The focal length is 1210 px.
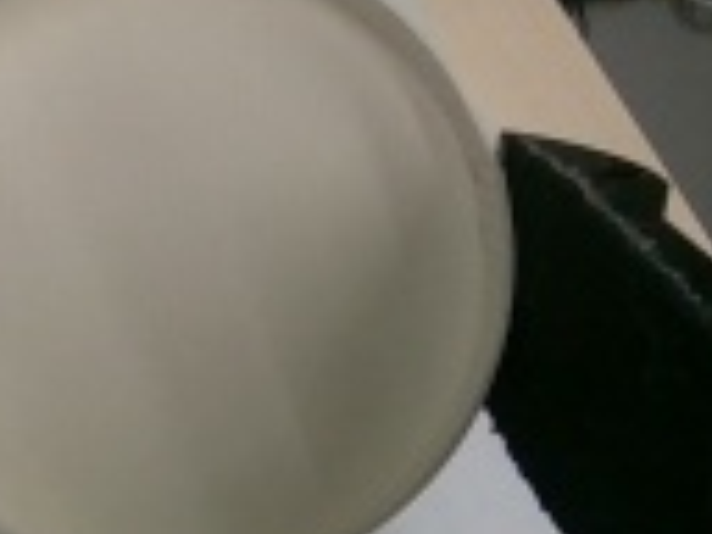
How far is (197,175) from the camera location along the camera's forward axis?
0.333 ft

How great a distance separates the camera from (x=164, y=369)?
0.099 meters

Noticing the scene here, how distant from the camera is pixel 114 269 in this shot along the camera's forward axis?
0.099 m

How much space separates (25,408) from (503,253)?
4.1 centimetres

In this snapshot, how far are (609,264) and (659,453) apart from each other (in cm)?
1.5

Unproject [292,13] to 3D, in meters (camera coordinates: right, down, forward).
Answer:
(-0.006, -0.021, 0.105)

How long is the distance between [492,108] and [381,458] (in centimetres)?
40.6

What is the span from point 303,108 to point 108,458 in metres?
0.034

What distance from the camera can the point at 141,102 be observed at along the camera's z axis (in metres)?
0.101

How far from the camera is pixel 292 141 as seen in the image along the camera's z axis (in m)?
0.104

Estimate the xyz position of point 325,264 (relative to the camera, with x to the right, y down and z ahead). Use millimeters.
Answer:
(-3, 0, 103)

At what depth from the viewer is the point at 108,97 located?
100 millimetres

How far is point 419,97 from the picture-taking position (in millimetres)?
106

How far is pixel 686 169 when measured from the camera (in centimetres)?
132.2

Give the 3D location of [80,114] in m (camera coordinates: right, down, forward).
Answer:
(-0.023, -0.013, 0.100)

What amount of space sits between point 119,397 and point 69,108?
2.5cm

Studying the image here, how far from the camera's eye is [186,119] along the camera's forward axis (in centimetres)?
10.2

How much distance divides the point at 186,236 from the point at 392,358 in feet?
0.064
